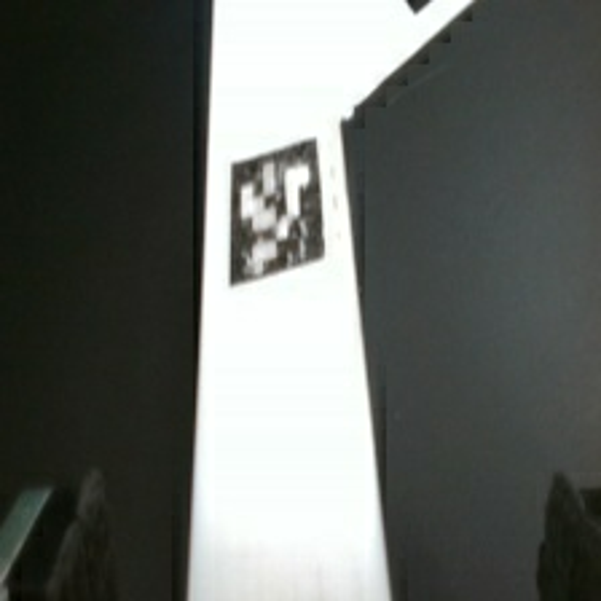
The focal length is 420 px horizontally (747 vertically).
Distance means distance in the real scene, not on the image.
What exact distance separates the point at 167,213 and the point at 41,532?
12.2 centimetres

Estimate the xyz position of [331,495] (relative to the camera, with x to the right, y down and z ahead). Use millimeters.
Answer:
(4, 18, 67)

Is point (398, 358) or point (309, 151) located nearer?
point (309, 151)

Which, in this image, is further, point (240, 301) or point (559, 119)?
point (559, 119)

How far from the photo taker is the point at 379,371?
5.37 inches

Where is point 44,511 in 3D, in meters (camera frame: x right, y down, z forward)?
(-0.040, 0.019, 0.066)

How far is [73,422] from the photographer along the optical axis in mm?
153

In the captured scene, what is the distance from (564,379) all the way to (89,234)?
18.0 cm

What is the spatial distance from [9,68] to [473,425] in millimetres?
261

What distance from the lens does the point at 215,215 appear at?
0.300 ft

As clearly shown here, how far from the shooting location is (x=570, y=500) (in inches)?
2.83

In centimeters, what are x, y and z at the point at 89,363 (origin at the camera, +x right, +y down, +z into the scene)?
(-8.1, 1.4, 16.0)

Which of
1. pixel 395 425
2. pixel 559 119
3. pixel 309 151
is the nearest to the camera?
pixel 309 151

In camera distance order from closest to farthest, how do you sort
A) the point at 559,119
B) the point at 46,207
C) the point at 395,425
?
the point at 395,425, the point at 559,119, the point at 46,207

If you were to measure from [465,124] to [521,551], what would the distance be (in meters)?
0.090

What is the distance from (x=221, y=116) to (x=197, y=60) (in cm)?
11.8

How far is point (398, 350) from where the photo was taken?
0.137m

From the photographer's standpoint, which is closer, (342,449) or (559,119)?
(342,449)

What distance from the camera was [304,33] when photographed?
107mm

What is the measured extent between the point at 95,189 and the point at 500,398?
0.562 feet

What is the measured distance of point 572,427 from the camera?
12.0cm

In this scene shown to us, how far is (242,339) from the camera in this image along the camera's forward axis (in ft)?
0.261

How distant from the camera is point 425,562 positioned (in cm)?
11.6
